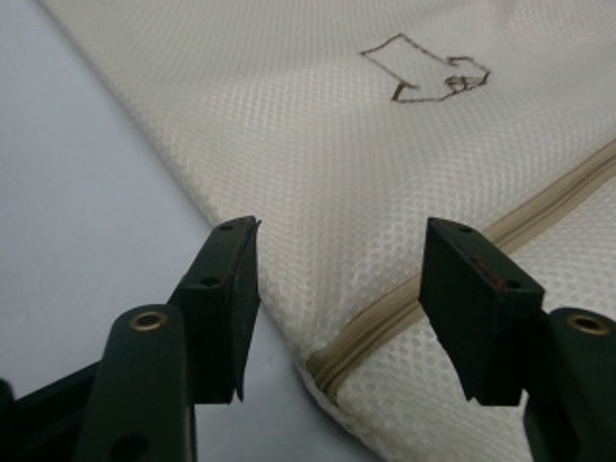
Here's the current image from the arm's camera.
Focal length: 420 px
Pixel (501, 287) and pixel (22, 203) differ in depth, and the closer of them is pixel (501, 287).
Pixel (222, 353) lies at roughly 7 cm from the camera.
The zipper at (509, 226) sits 16 cm from the camera.
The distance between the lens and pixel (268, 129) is 19 cm.
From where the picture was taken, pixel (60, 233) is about 15 cm away.
